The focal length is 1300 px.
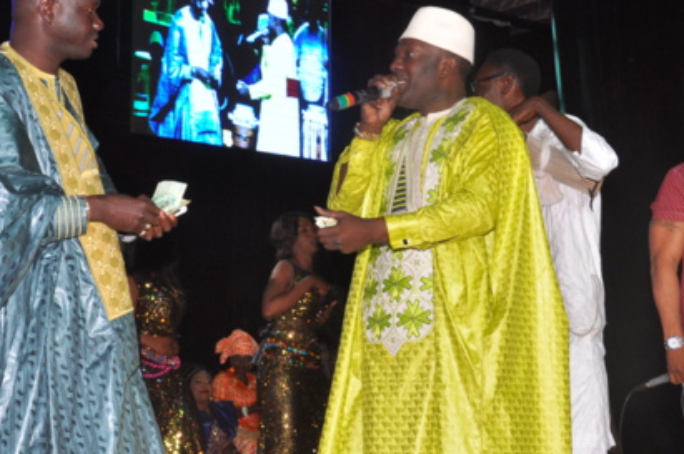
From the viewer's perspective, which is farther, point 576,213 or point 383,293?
point 576,213

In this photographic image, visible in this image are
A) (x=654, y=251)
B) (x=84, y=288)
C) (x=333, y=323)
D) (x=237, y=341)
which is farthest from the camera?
(x=237, y=341)

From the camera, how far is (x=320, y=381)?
6.61 m

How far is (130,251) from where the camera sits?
522cm

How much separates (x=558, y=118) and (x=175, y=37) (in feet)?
19.8

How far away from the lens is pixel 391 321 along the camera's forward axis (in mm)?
3649

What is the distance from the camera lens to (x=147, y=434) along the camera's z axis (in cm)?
322

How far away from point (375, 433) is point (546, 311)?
0.61 meters

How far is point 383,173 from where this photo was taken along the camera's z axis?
3.89 meters

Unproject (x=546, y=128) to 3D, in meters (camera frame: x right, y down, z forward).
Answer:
(0.77, -0.37, 4.92)

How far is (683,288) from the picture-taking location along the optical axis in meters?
4.61

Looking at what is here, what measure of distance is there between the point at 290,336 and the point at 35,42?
11.1ft

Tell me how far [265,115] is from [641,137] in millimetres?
3137

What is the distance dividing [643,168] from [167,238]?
4.67 meters

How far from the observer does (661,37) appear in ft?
31.0

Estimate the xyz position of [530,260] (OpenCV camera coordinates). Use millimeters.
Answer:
(539, 95, 3728)

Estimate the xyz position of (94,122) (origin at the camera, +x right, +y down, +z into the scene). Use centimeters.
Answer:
(-200, -84, 1051)

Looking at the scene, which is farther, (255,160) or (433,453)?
(255,160)

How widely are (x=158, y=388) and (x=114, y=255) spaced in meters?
3.06

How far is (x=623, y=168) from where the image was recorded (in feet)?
30.8

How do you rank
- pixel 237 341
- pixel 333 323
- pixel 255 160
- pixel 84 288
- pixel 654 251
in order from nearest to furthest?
pixel 84 288 < pixel 654 251 < pixel 333 323 < pixel 237 341 < pixel 255 160

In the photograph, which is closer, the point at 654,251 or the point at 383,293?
the point at 383,293

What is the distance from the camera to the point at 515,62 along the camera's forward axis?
4873 mm
